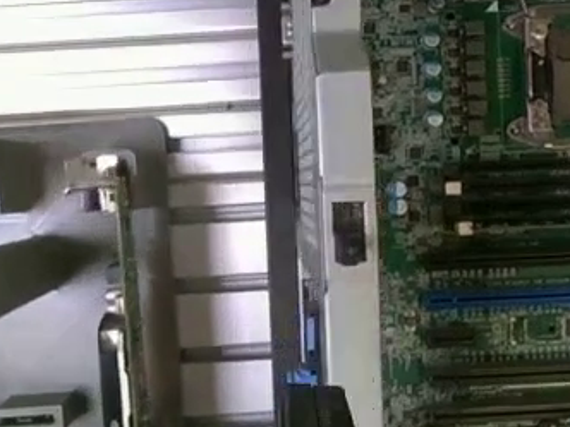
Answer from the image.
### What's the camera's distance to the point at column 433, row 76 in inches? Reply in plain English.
The distance from the camera to the point at column 433, row 76 is 13.9 inches.

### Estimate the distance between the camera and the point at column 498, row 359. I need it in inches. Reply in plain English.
From where the picture was taken, the point at column 498, row 359 is about 14.4 inches away.

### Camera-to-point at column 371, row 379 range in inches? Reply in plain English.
Along the camera's viewing axis, the point at column 371, row 379 is 8.2 inches out.

